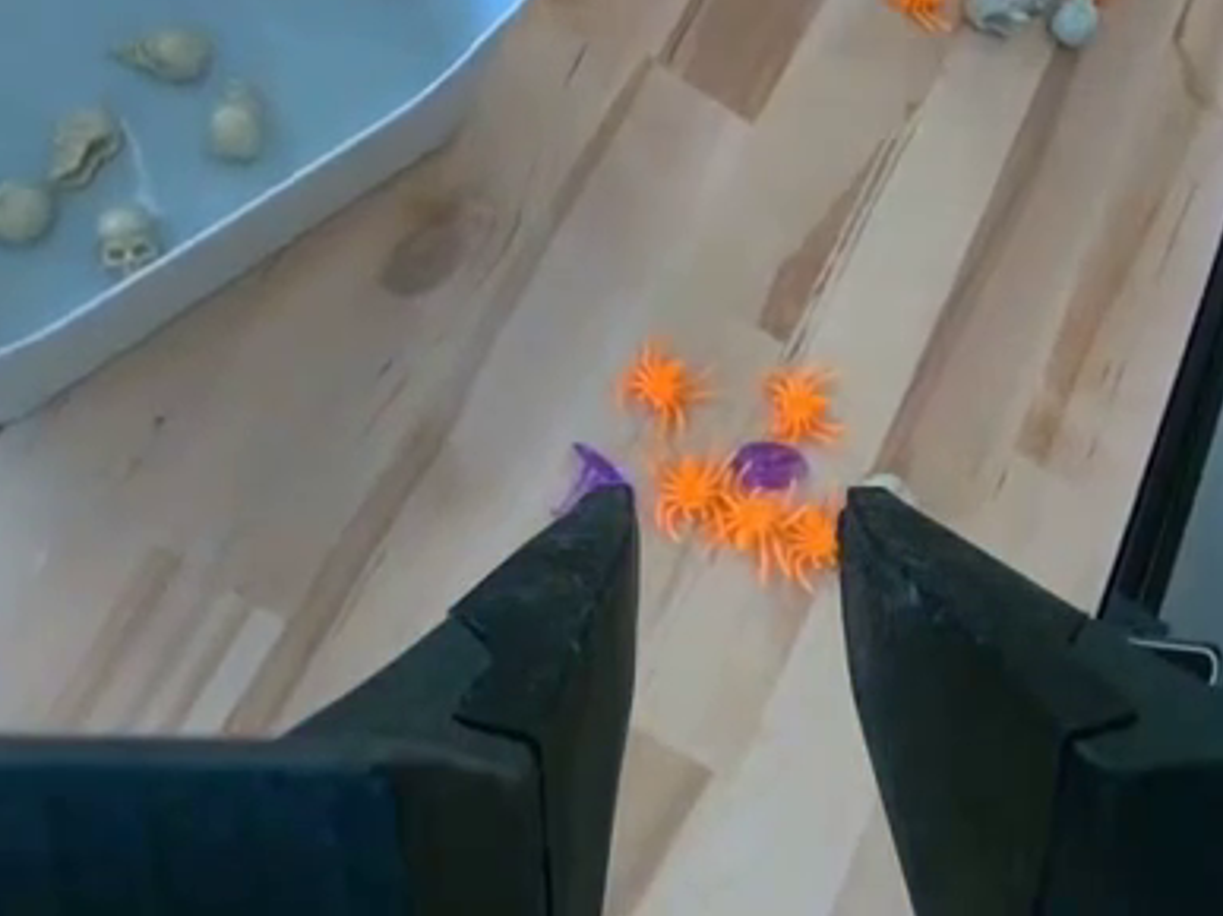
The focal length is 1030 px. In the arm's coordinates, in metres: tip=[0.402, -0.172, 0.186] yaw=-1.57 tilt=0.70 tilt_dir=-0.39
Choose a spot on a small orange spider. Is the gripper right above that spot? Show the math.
Small orange spider: at (665, 390)
Spot straight below the gripper: (482, 619)
Error right in the image ≈ 0.053 m
Error up in the image ≈ 0.069 m
Image right, in the arm's axes = (cos(yaw), sin(yaw)) = (cos(-1.57), sin(-1.57)) = (0.001, -1.000)
Image up, in the arm's axes = (-sin(yaw), cos(yaw)) = (1.000, 0.001)
Move = error right * image right + error up * image up = 0.053 * (0.001, -1.000) + 0.069 * (1.000, 0.001) = (0.069, -0.053) m
New position = tip + move = (0.402, -0.172) + (0.069, -0.053) = (0.471, -0.225) m
Distance to move = sqrt(0.069^2 + (-0.053)^2) = 0.087 m
Lined up (within 0.02 m)? 0.087 >= 0.02, so no
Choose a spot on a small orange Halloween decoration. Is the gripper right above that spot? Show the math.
Small orange Halloween decoration: at (693, 481)
Spot straight below the gripper: (482, 619)
Error right in the image ≈ 0.062 m
Error up in the image ≈ 0.041 m
Image right, in the arm's axes = (cos(yaw), sin(yaw)) = (cos(-1.57), sin(-1.57)) = (0.001, -1.000)
Image up, in the arm's axes = (-sin(yaw), cos(yaw)) = (1.000, 0.001)
Move = error right * image right + error up * image up = 0.062 * (0.001, -1.000) + 0.041 * (1.000, 0.001) = (0.041, -0.062) m
New position = tip + move = (0.402, -0.172) + (0.041, -0.062) = (0.443, -0.234) m
Distance to move = sqrt(0.041^2 + (-0.062)^2) = 0.074 m
Lined up (within 0.02 m)? 0.074 >= 0.02, so no
